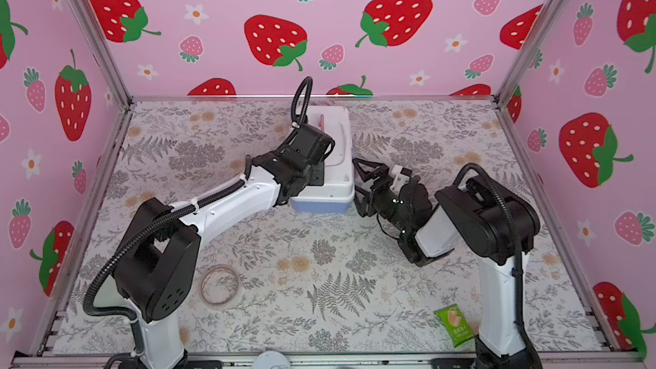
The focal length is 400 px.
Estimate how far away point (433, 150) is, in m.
1.116
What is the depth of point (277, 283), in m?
0.883
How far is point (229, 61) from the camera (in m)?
1.176
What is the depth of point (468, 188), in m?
0.672
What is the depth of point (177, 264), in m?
0.467
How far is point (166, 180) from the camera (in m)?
1.055
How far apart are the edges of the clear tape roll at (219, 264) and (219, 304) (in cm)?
8.3
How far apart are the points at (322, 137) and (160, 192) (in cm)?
53.3
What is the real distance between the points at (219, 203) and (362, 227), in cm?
51.5
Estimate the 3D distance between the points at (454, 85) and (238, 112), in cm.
68.3
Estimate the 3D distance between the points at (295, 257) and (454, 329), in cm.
35.8
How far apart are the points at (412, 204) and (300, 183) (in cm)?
25.4
